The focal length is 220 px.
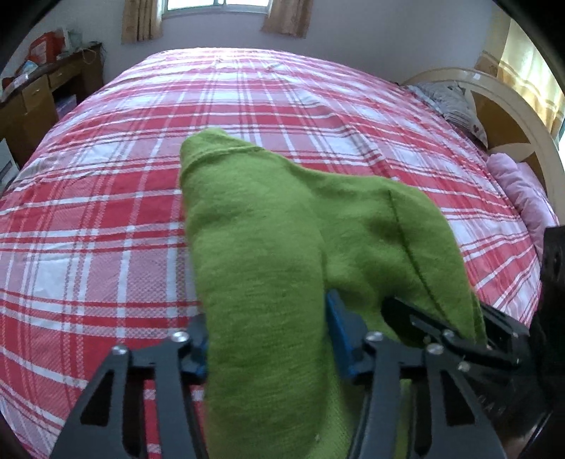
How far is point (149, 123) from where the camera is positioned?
23.6cm

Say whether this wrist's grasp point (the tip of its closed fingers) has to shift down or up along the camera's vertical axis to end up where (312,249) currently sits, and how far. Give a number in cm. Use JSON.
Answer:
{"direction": "up", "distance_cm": 3.0}

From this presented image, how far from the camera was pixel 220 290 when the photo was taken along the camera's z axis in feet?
0.28

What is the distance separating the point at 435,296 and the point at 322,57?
7.448 ft

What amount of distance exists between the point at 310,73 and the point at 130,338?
78.1 centimetres

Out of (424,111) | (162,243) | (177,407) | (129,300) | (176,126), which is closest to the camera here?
(177,407)

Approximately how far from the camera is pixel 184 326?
11.9 centimetres

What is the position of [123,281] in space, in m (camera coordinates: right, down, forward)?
(-0.108, 0.030, 0.124)

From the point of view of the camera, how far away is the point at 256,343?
2.98 inches

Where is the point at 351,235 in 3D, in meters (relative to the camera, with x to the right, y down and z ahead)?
(0.049, -0.003, 0.135)

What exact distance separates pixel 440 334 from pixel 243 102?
392mm

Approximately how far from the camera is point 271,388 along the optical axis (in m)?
0.07

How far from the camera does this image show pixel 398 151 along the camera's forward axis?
0.32m

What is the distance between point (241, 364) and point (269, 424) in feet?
0.09

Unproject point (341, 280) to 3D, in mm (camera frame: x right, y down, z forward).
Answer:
(38, 23, 119)

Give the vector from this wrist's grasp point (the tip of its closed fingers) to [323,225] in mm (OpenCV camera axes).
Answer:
(32, -45, 11)

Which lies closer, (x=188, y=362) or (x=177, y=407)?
(x=177, y=407)

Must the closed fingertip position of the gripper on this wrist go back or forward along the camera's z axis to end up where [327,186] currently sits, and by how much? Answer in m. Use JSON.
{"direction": "forward", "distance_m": 0.030}

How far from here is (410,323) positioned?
0.315 feet

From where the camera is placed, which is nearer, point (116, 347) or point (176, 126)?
point (116, 347)

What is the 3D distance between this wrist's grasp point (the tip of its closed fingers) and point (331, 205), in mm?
76

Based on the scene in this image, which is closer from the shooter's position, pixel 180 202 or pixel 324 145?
pixel 180 202

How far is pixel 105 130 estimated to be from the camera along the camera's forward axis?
0.21 meters

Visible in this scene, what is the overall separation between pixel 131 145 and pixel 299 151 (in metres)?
0.21

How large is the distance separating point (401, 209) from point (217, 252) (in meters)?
0.12

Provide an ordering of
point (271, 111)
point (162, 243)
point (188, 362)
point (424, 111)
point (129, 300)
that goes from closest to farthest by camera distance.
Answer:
point (188, 362) < point (129, 300) < point (162, 243) < point (271, 111) < point (424, 111)

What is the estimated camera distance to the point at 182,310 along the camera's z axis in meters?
0.12
